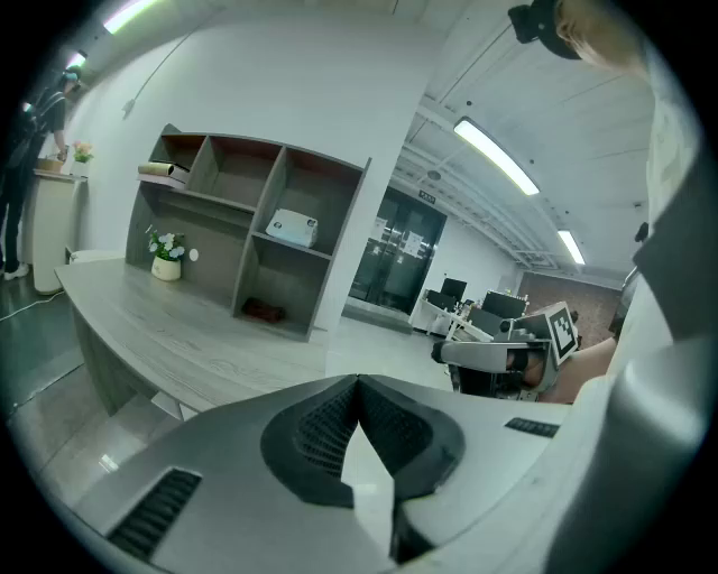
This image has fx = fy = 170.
(1) What's the as-the-crow-flies distance from the tissues @ <295, 228> to the point at <227, 373>? Report lengths in centimetres. A rough figure will do. Spell it out.
Solution: Forty-one centimetres.
(2) Between the point at <350, 213> and the point at <416, 398>, how far is it? Report lengths in centimetres. A rough figure will do. Spell it out.
Solution: Forty-eight centimetres.
(3) So how far is the point at <305, 150> from the point at <417, 323>? Report lengths in centimetres. A rough figure will do. Spell it out.
Solution: Three hundred seventy centimetres.
(4) How far away from the viewer does the point at <417, 323> sit? Report lengths in centimetres. A rough figure will do. Spell it out.
Solution: Three hundred fifty-nine centimetres.
(5) Kindly provide the distance between the point at <309, 315> and the point at <496, 363>. Report lengths in centimetres. A rough figure will do. Spell it out.
Solution: Sixty centimetres.
(6) Does the point at <309, 315> or the tissues @ <295, 228> sit farther from the camera?
Solution: The point at <309, 315>.
